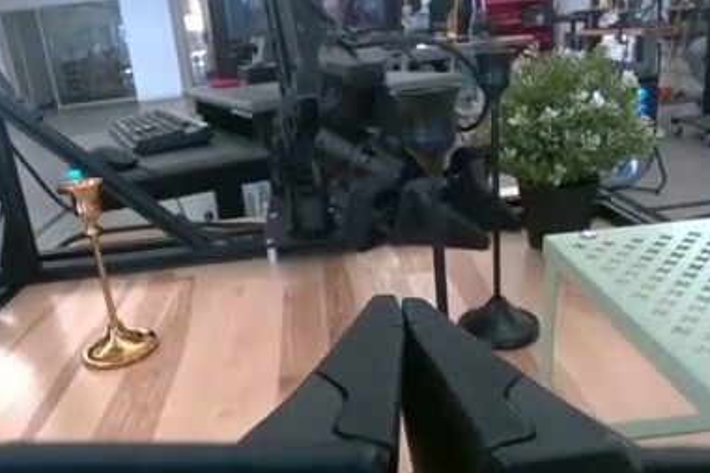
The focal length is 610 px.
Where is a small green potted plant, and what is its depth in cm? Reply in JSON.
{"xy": [576, 129], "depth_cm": 57.3}
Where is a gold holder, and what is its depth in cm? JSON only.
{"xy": [124, 346], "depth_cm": 53.4}
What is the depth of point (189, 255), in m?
0.73
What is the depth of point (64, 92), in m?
4.14
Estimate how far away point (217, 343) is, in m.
0.54
